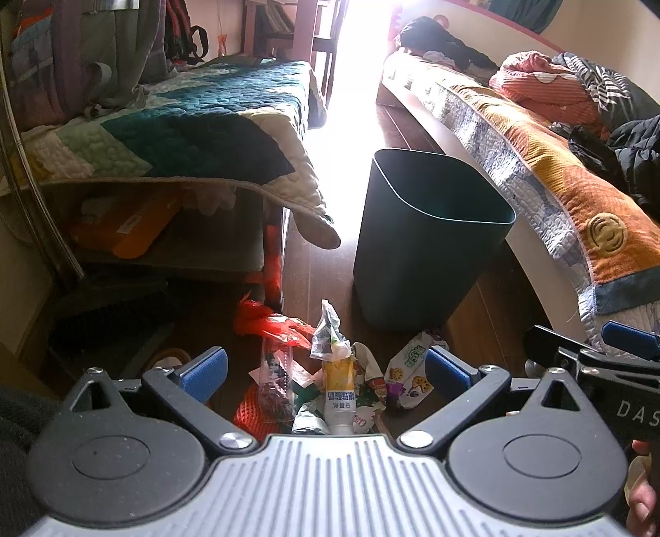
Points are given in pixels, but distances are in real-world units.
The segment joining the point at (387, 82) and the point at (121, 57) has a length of 1577 millimetres.
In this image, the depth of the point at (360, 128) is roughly 1375 millimetres.
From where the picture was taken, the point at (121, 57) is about 330 millimetres away.
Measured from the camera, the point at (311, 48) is 740 millimetres away.
